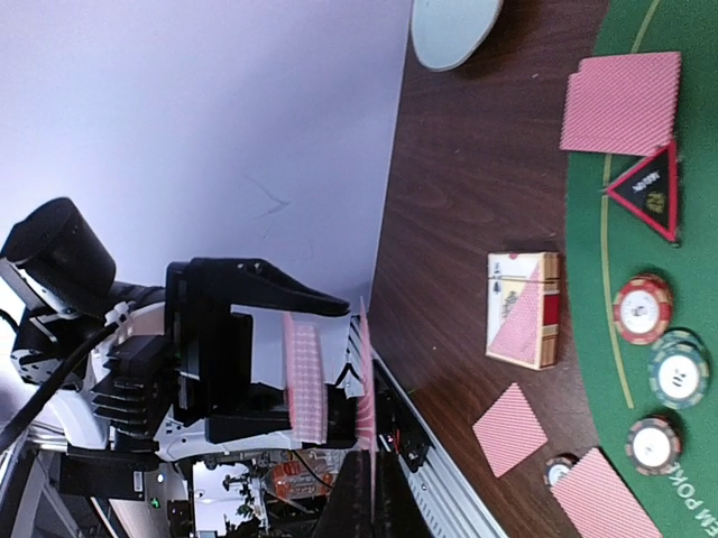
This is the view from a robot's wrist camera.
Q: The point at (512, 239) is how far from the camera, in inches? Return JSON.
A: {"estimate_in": 12.7}
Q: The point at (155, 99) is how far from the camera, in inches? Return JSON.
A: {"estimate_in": 18.2}
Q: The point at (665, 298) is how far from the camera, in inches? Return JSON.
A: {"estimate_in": 6.8}
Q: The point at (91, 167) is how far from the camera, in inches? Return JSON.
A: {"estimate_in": 18.4}
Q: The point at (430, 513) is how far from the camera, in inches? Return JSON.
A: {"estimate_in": 16.8}
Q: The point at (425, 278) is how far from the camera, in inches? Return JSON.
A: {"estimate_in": 18.4}
